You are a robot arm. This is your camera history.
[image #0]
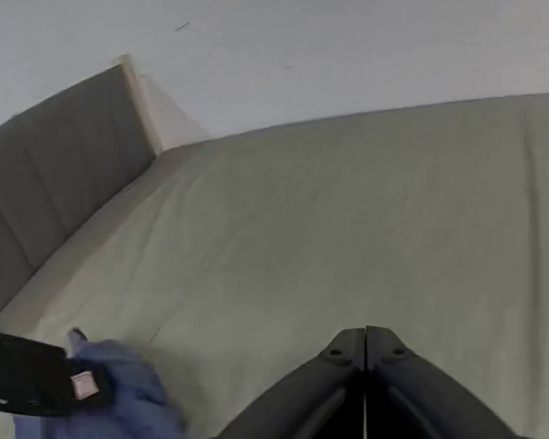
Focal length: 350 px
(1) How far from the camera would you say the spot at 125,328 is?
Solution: It's about 0.519 m away.
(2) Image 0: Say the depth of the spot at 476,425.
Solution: It's roughly 0.055 m from the lens.
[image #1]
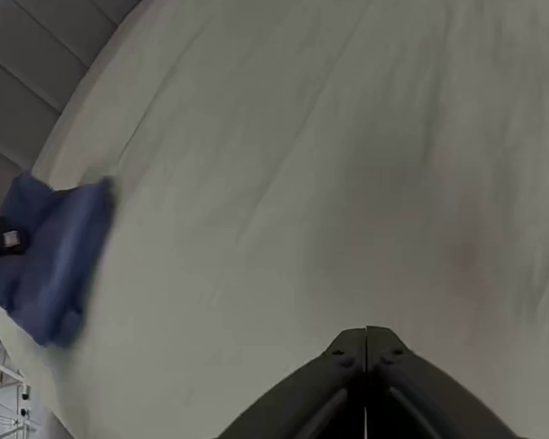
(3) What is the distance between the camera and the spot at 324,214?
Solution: That's 0.206 m.
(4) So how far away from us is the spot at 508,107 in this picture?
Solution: Depth: 0.160 m.
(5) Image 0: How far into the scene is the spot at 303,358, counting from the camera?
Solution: I'd say 0.376 m.
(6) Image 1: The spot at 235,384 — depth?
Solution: Somewhere near 0.198 m.
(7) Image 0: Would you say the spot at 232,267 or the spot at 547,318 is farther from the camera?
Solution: Probably the spot at 232,267.
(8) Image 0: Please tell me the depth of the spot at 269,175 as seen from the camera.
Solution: Roughly 0.796 m from the viewpoint.
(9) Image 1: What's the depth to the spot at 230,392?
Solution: 0.197 m or so.
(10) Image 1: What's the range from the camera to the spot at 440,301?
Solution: It's about 0.148 m away.
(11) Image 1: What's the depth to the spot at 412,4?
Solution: Approximately 0.237 m.
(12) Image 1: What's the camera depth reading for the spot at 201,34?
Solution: The spot at 201,34 sits about 0.438 m away.
